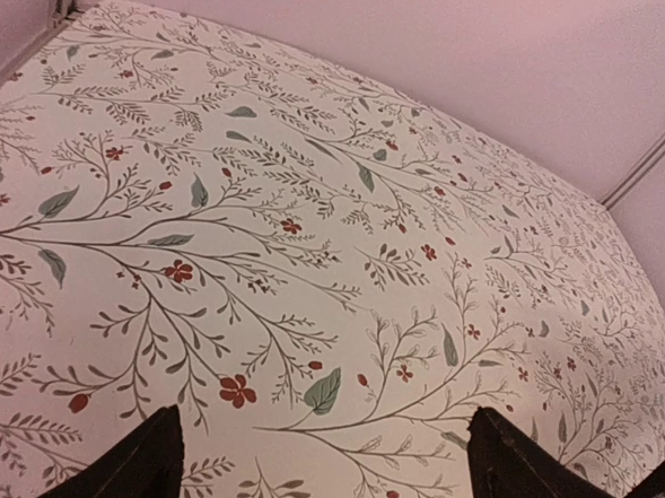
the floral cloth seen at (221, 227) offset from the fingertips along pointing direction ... 16 centimeters.
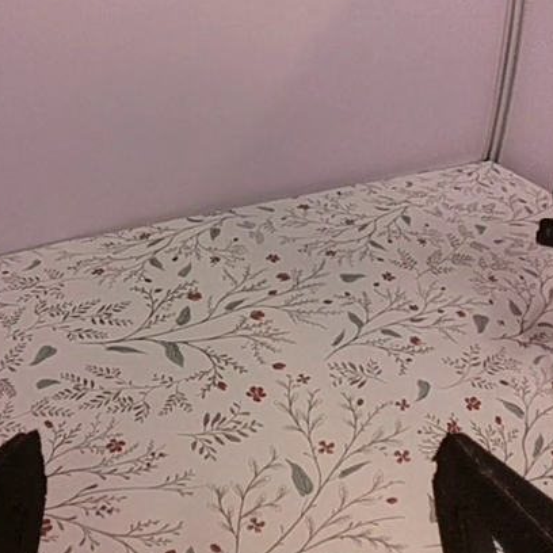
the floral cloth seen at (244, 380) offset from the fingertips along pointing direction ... 24 centimeters.
